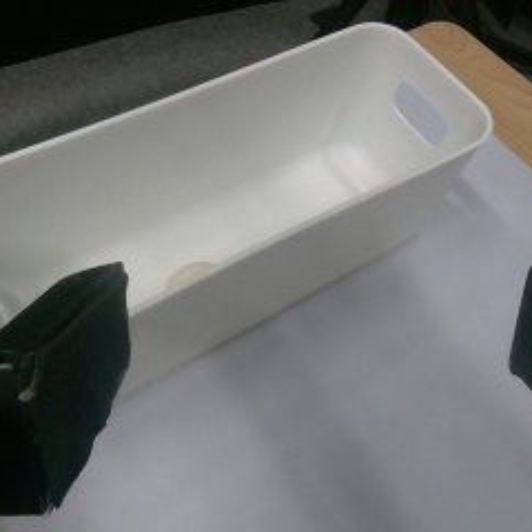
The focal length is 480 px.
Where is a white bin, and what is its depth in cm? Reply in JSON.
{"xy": [169, 211], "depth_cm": 29.7}
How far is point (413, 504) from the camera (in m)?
0.24
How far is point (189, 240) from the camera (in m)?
0.30
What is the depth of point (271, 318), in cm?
27.9
